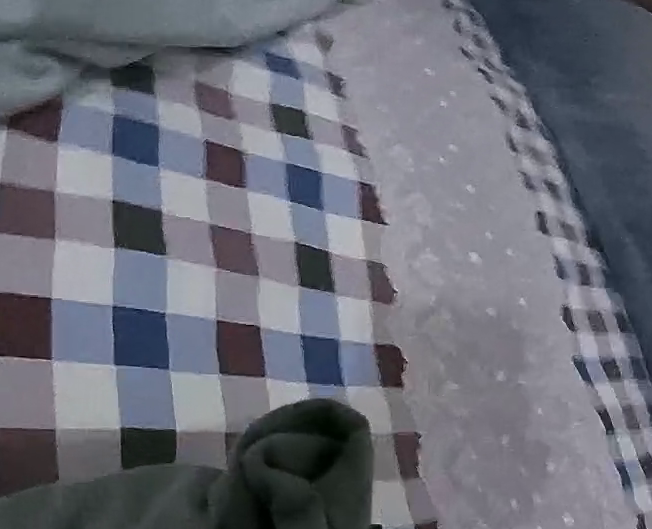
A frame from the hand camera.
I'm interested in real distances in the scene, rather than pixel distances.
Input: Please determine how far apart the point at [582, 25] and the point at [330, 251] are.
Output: 60.6 centimetres
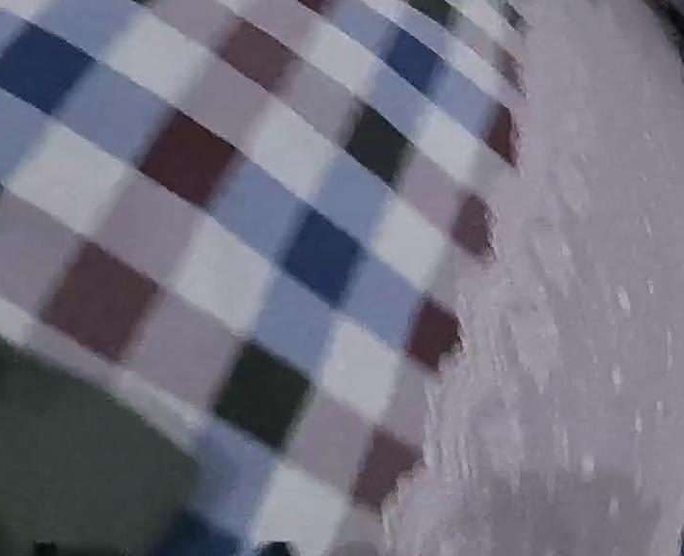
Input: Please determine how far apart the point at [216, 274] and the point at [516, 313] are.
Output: 12.9 centimetres
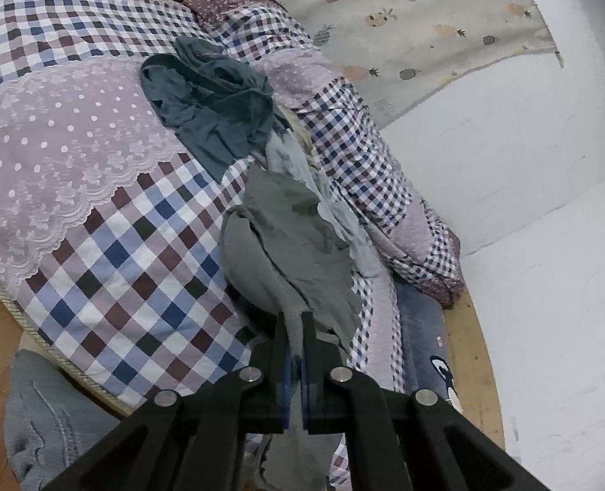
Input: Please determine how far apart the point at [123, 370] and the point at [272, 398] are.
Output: 27.6 centimetres
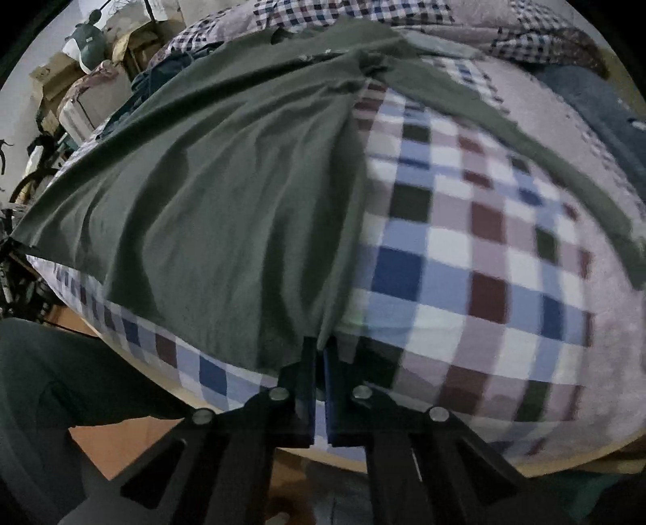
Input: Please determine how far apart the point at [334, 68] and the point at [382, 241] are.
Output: 23.8 centimetres
